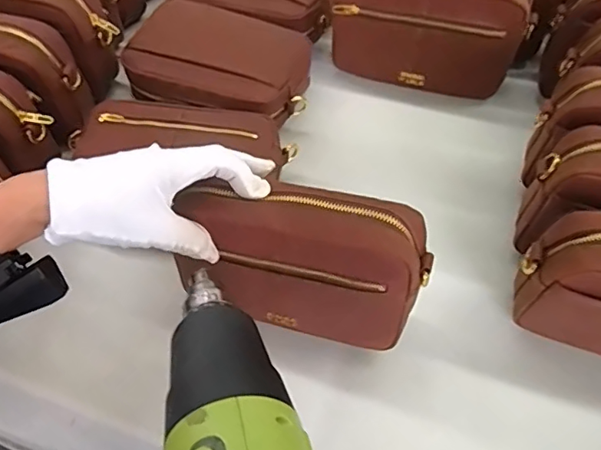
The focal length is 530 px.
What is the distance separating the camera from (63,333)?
0.459 m

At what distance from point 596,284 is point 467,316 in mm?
118

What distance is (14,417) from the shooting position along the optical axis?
41.9 cm

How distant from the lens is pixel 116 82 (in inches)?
24.58

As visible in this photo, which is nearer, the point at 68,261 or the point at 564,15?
the point at 68,261

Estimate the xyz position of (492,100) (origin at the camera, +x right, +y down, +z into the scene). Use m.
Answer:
(0.207, -0.133, 0.593)

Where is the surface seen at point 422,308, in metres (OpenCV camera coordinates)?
(0.104, 0.073, 0.457)

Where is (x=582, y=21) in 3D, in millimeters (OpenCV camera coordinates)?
(266, -192, 528)

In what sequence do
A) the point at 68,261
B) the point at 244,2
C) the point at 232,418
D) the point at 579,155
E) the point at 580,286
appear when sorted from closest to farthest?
the point at 232,418, the point at 580,286, the point at 579,155, the point at 68,261, the point at 244,2

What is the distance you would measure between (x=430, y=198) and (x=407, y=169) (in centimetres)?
4.3

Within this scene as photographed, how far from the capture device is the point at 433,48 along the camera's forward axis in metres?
0.557

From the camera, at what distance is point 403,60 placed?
1.904ft

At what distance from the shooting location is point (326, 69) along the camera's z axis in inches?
25.23

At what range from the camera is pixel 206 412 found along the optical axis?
0.786 feet

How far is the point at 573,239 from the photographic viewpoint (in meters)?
0.375

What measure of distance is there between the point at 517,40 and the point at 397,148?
0.150 meters

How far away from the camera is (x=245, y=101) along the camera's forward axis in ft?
1.759

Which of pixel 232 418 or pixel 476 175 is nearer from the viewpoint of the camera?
pixel 232 418

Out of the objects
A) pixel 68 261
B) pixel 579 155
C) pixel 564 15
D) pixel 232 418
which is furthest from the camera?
pixel 564 15

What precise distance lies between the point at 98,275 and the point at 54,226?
17.2cm

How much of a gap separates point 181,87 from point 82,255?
19.9cm

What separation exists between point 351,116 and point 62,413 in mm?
416

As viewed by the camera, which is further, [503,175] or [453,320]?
[503,175]
